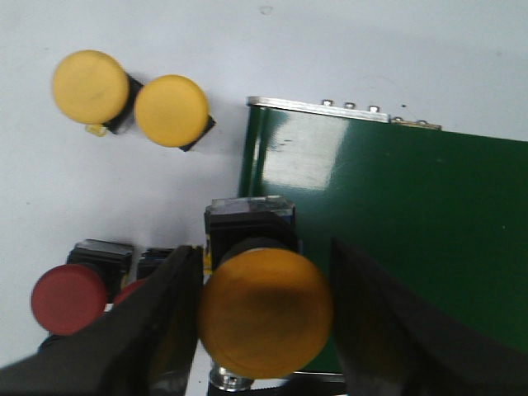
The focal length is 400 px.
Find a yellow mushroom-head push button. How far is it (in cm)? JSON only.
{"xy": [266, 313], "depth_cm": 10.7}
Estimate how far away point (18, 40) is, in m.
0.273
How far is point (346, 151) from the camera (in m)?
0.230
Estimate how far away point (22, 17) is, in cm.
27.2
